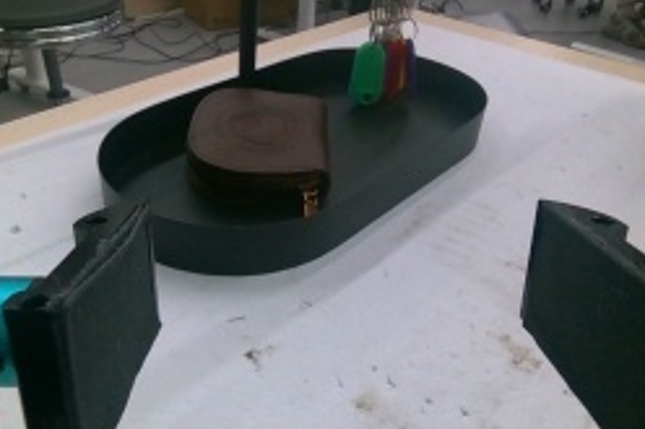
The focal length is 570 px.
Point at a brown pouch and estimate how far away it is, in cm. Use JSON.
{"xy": [258, 141], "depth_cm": 33.6}
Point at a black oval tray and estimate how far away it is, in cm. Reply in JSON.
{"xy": [399, 139], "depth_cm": 40.7}
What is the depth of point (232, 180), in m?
0.316
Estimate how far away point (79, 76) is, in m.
2.075
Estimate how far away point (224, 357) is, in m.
0.239
